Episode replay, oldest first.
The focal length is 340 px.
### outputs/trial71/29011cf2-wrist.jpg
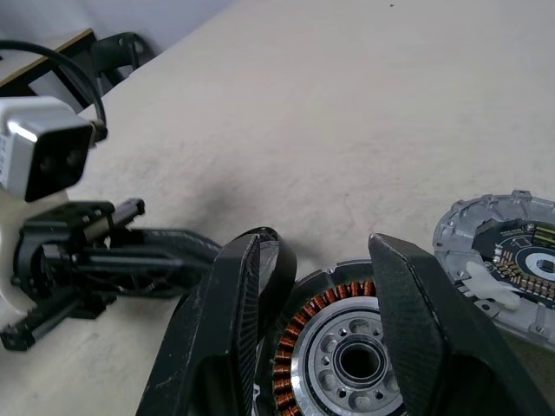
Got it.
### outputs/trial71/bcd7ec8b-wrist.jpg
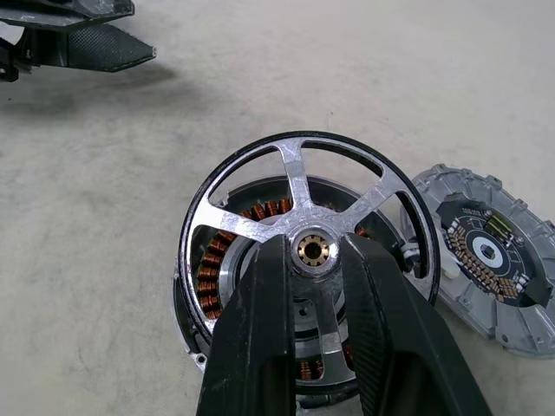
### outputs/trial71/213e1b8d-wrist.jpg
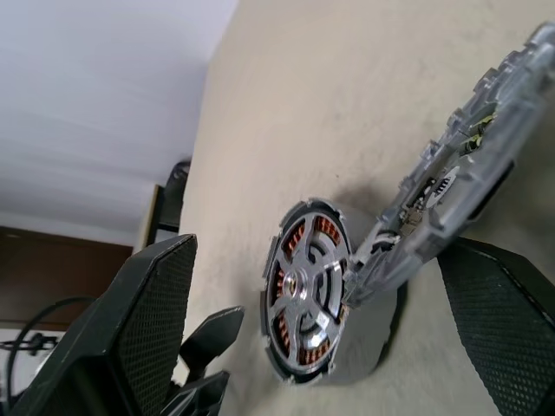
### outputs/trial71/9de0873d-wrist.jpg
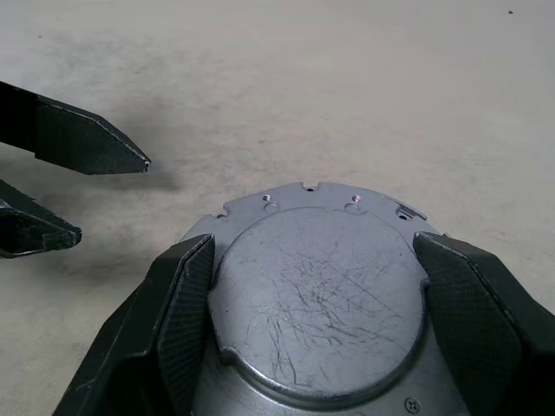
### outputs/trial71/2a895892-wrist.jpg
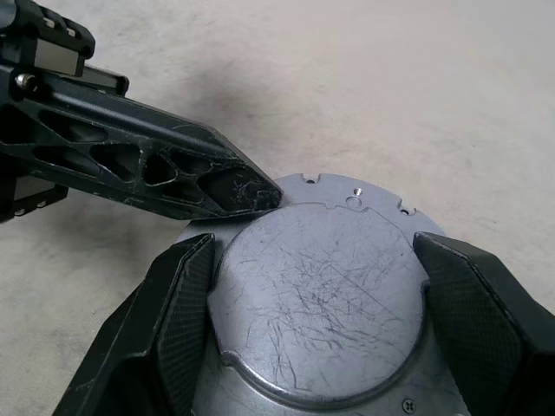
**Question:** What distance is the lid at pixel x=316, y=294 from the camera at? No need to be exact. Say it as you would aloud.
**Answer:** nine centimetres

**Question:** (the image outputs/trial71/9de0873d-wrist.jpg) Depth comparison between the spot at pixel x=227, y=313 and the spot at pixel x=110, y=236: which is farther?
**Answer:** the spot at pixel x=110, y=236

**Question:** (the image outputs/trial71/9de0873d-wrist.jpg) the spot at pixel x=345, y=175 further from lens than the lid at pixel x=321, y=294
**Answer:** yes

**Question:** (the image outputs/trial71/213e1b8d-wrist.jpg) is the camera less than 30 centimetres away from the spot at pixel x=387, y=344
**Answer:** yes

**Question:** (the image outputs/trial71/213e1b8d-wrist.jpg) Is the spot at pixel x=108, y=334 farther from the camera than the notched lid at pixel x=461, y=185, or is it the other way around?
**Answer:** the notched lid at pixel x=461, y=185

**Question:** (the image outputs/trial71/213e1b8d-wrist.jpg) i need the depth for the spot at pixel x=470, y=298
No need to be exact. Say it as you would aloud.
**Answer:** eight centimetres

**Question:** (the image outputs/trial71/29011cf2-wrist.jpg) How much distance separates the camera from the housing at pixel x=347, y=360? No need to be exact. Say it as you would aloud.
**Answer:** fourteen centimetres

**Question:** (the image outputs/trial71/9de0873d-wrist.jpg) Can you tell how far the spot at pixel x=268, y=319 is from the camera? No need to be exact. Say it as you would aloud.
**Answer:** eight centimetres

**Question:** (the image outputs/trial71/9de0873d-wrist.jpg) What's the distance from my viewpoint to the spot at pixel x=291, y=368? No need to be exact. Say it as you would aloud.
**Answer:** eight centimetres

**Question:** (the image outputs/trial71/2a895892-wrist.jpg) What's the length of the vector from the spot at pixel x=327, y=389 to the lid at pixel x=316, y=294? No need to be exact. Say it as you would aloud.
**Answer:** two centimetres

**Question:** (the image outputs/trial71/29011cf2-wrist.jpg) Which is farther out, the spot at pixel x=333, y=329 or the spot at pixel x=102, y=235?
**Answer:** the spot at pixel x=102, y=235

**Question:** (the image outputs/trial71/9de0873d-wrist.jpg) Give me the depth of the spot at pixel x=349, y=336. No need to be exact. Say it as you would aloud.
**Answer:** eight centimetres

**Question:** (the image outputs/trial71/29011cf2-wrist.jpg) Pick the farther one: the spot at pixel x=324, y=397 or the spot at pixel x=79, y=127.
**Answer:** the spot at pixel x=79, y=127

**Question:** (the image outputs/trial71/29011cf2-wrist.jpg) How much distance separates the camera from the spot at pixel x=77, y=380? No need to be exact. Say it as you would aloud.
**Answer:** twenty-one centimetres

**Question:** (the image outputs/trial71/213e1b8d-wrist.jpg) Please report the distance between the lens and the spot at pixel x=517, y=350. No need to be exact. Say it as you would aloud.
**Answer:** six centimetres

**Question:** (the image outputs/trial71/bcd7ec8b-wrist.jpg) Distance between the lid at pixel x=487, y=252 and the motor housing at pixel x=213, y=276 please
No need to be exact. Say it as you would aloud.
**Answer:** eleven centimetres

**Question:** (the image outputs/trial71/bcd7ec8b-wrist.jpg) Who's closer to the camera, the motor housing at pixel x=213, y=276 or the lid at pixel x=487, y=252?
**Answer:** the motor housing

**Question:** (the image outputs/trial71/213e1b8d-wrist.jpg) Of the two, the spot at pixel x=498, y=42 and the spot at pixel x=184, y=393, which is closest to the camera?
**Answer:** the spot at pixel x=498, y=42

